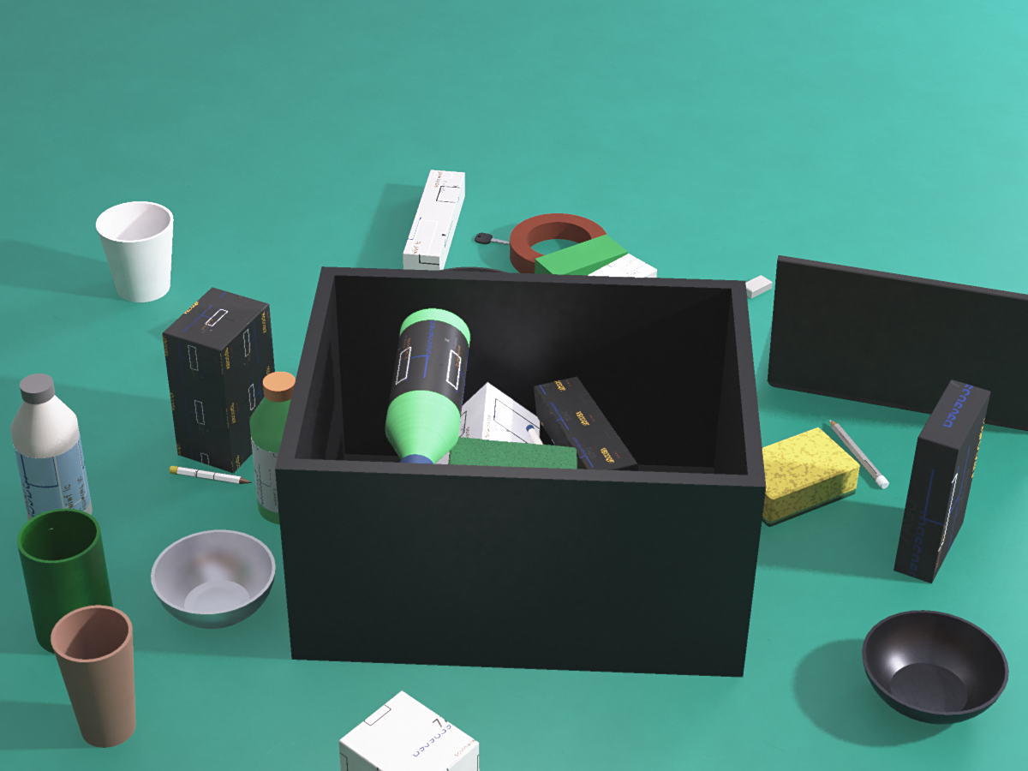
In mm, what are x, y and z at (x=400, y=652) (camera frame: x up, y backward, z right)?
(-235, -1629, -100)

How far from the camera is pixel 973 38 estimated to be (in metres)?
2.629

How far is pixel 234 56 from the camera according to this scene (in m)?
2.563

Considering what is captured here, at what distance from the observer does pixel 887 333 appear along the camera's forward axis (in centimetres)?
185.7

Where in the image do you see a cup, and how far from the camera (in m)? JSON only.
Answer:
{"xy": [101, 678], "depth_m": 1.497}

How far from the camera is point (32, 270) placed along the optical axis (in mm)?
2132

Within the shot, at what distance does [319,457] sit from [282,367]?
0.334 m

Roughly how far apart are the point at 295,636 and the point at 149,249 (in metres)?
0.591

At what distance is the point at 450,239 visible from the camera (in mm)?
2176

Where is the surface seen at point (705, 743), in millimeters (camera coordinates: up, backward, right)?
(-304, -1567, 163)

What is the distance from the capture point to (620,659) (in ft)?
5.320

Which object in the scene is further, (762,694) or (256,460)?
(256,460)

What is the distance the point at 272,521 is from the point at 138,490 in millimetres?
145

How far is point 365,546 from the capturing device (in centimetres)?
155.5

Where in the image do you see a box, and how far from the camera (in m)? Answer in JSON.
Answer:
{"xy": [218, 376], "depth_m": 1.773}

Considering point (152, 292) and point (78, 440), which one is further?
point (152, 292)

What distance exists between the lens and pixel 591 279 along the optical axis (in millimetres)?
1733

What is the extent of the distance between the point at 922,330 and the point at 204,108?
1062 mm
